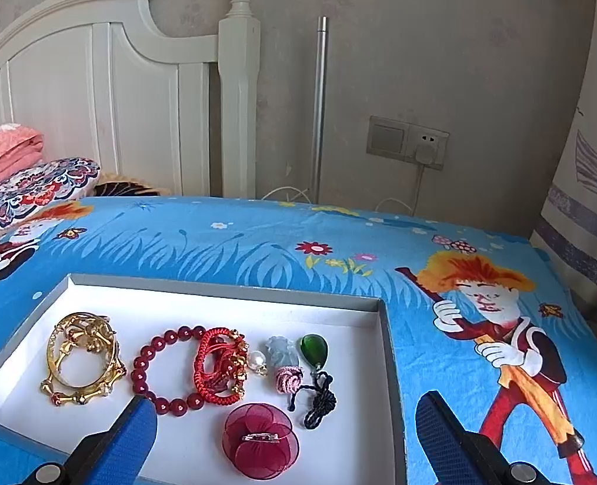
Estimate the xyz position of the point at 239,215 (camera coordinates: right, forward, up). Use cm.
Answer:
(-7.9, 49.1, 3.8)

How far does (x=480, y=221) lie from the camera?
0.777 m

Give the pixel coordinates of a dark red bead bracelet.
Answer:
(162,368)

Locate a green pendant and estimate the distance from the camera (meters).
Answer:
(315, 352), 0.263 meters

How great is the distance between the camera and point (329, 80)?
0.765 metres

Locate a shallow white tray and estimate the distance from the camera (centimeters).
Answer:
(358, 405), 22.8 centimeters

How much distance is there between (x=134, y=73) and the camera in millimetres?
847

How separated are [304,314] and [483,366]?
163 mm

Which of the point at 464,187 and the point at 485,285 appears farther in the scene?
the point at 464,187

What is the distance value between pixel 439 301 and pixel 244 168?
626 mm

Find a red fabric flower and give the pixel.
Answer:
(261,440)

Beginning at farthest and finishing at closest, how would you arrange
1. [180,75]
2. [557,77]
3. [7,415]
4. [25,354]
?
[180,75], [557,77], [25,354], [7,415]

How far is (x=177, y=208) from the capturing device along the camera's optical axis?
0.497m

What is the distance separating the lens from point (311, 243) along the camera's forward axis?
1.435ft

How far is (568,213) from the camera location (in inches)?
17.94

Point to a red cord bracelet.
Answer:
[221, 365]

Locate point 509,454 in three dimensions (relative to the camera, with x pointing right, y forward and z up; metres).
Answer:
(0.152, 0.190, -0.141)

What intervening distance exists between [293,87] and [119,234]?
0.547 metres

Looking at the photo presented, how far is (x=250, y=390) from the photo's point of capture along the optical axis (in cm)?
23.5

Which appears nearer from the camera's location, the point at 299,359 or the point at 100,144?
the point at 299,359

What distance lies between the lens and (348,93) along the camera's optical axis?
2.506 ft

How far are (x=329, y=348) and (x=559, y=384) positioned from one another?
22.0 cm
